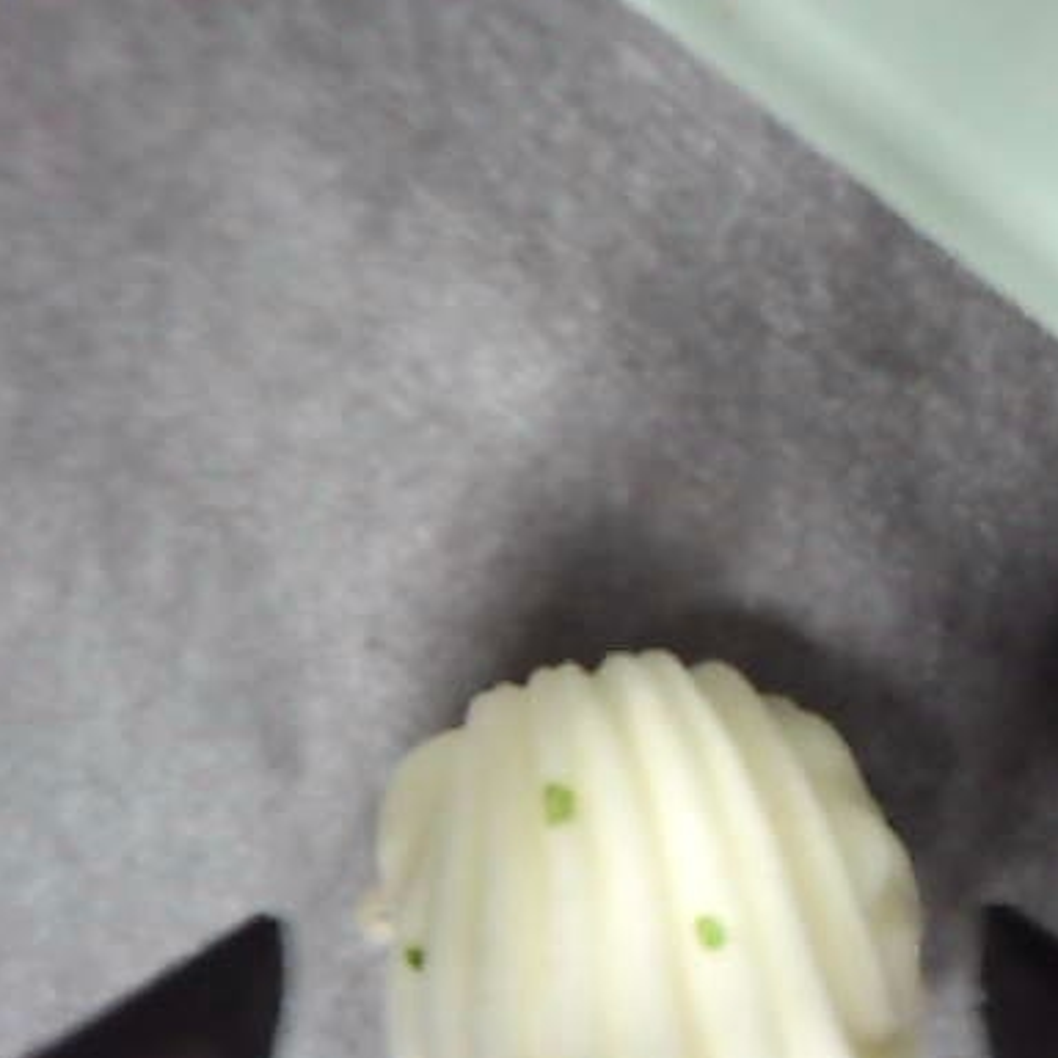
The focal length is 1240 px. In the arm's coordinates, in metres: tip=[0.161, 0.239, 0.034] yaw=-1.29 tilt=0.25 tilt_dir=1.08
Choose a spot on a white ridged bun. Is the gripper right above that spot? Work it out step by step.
White ridged bun: pixel (648, 949)
Going straight down, the gripper lands at: (638, 952)
Gap right in the image ~ 0.004 m
Gap up in the image ~ 0.009 m
Image right, in the arm's axes = (cos(yaw), sin(yaw)) = (cos(-1.29), sin(-1.29)) = (0.277, -0.961)
Image up, in the arm's axes = (-sin(yaw), cos(yaw)) = (0.961, 0.277)
Move = gap right * image right + gap up * image up = 0.004 * (0.277, -0.961) + 0.009 * (0.961, 0.277) = (0.010, -0.001) m
Goal = tip + move = (0.161, 0.239) + (0.010, -0.001) = (0.171, 0.238) m
Distance to move = sqrt(0.010**2 + (-0.001)**2) = 0.010 m
Lined up (within 0.02 m)? 0.010 < 0.02, so yes
